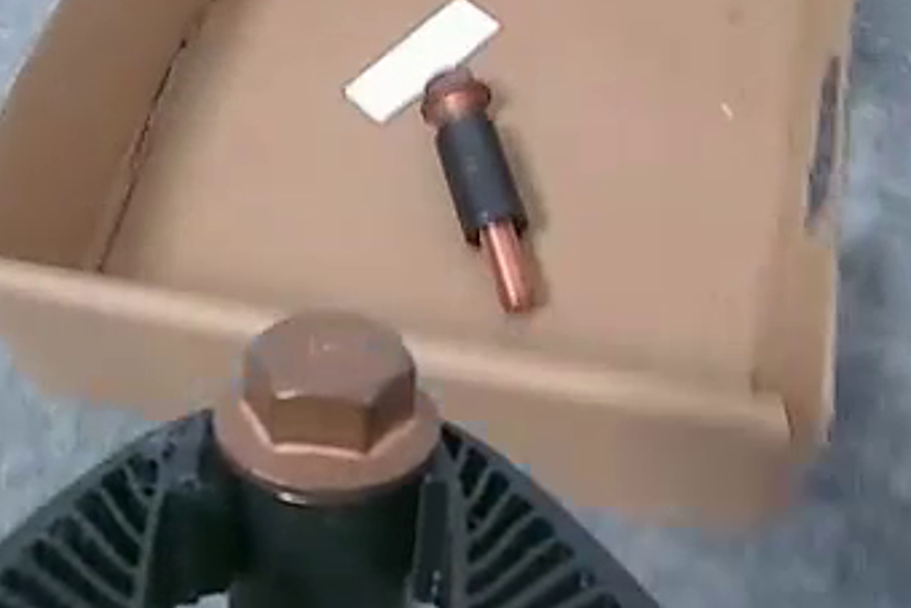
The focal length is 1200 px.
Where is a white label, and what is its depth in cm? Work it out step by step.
Pixel: (419, 57)
Endpoints: (360, 109), (481, 10)
Span in pixels = sqrt((481 - 360)^2 + (109 - 10)^2) = 156 px
Real span: about 5.0 cm
Distance = focal length * real span / span in pixels = 1200 * 5.0 / 156 = 38.5 cm
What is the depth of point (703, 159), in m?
0.337
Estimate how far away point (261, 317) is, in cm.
25.0
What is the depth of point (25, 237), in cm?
30.5
